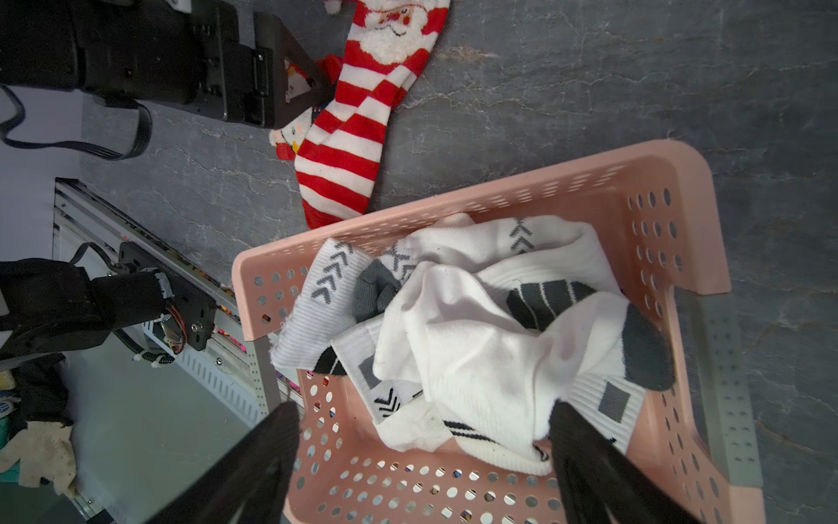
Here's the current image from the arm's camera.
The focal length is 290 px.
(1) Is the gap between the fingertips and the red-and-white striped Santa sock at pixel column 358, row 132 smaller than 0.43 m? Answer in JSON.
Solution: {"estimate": true}
